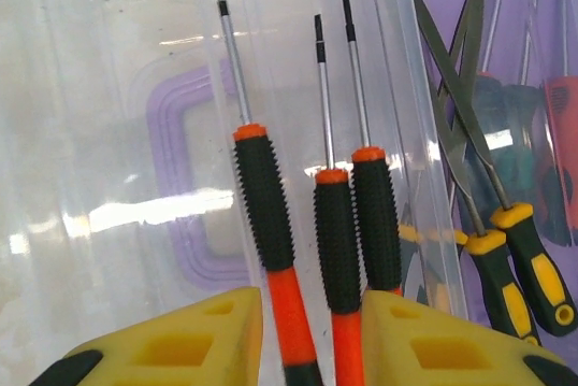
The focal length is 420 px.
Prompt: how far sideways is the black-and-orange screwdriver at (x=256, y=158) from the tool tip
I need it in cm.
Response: left by 1.8 cm

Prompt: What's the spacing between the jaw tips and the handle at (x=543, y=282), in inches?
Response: 5.2 in

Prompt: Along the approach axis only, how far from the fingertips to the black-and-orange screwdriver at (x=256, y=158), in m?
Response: 0.051 m

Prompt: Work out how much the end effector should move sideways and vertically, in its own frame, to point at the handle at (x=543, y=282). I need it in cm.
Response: right by 9.8 cm, down by 5.5 cm

